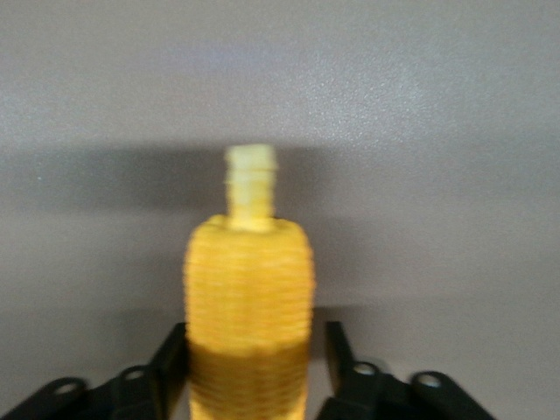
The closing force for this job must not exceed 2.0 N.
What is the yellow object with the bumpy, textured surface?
An ear of corn
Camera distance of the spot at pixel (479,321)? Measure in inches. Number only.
6.3
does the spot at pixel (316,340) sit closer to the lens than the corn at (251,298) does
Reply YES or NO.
NO.
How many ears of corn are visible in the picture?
There is one ear of corn visible.
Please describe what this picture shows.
The picture shows a yellow ear of corn between black gripper fingers against a plain grey surface.
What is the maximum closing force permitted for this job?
2.0 N
